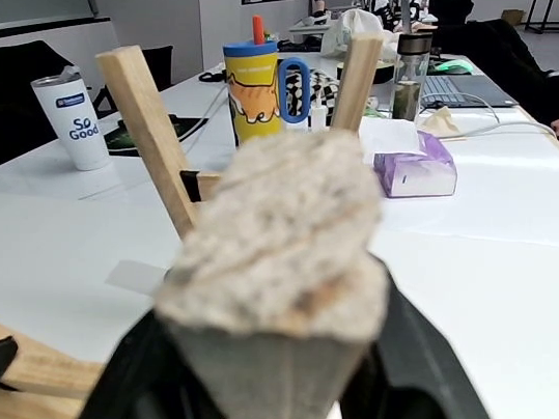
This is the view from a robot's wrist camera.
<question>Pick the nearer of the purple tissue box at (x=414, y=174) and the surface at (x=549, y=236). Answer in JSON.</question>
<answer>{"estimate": "surface at (x=549, y=236)"}</answer>
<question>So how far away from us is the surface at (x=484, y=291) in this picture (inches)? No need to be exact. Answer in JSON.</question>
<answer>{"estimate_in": 13}</answer>
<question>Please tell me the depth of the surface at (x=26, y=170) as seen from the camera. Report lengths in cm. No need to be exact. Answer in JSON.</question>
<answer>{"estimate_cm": 68}</answer>
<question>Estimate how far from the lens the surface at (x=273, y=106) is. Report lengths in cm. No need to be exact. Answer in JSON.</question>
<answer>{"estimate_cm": 52}</answer>
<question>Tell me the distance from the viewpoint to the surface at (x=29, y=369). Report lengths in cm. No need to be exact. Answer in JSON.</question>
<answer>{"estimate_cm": 14}</answer>
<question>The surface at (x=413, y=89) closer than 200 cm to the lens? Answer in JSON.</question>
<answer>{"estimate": true}</answer>
